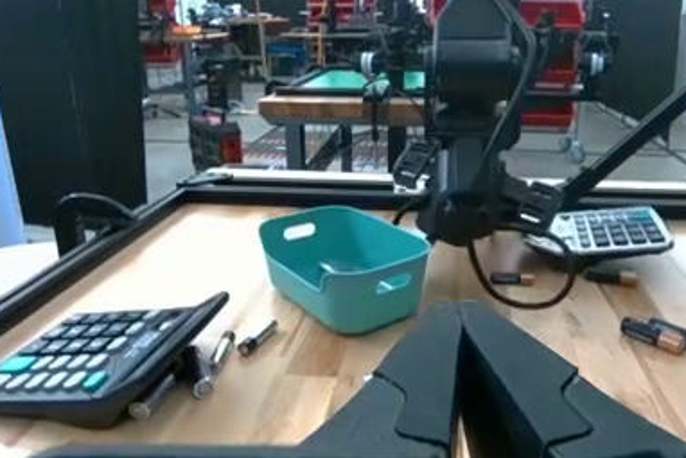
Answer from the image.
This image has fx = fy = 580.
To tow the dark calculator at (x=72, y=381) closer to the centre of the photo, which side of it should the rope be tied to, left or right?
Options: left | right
right
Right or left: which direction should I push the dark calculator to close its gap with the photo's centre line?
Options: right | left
right
